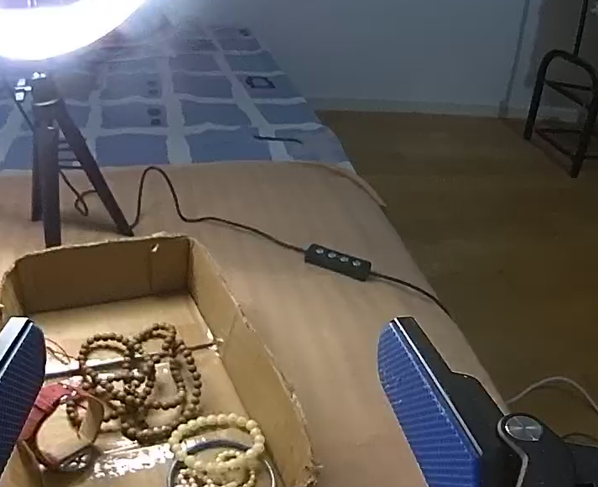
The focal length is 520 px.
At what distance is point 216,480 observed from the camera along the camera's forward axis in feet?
1.01

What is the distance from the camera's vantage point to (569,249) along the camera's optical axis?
1.26 m

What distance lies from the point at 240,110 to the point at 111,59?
42.9 cm

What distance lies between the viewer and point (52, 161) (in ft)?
1.42

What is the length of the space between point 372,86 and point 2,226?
5.163 ft

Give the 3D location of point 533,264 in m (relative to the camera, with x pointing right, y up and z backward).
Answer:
(0.586, -0.065, -1.192)

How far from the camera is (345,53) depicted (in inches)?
68.90

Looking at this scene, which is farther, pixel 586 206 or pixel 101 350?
pixel 586 206

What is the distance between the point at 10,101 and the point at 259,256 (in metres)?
0.65

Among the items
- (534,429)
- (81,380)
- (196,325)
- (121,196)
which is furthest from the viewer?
(121,196)

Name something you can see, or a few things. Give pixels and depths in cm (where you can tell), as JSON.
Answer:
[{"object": "tripod", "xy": [48, 156], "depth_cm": 42.9}, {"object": "shallow cardboard box", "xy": [266, 370], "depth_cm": 34.2}, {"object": "red strap watch", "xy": [54, 416]}]

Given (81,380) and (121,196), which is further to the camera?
(121,196)

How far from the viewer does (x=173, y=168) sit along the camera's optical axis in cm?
67.0

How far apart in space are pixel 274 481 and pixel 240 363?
0.10m

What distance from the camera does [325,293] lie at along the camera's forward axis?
498mm

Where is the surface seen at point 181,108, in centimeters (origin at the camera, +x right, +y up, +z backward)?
(-21.1, 24.5, -90.0)

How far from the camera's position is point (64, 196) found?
58.2cm

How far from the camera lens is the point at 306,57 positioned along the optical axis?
1.72m
